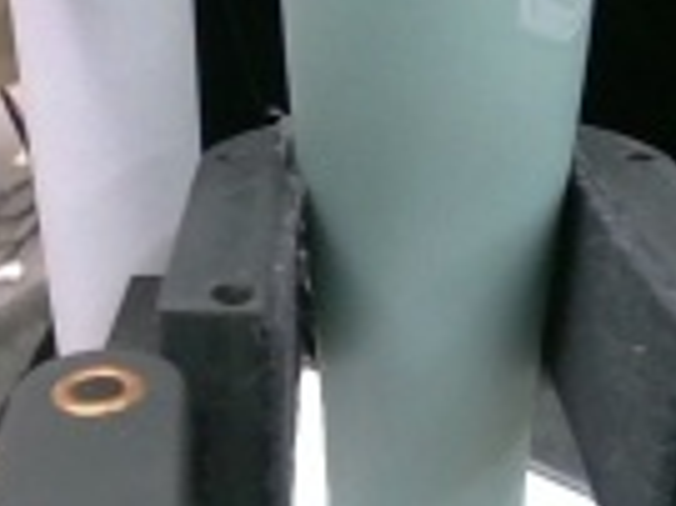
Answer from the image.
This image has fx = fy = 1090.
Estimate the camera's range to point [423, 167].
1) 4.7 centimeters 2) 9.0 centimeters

2)

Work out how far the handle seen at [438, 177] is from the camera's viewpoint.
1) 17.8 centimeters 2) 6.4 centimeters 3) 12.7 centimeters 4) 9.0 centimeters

4)

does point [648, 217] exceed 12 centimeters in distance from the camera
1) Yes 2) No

2)

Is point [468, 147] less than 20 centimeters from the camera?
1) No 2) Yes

2)

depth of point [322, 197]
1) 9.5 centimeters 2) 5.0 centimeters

1)

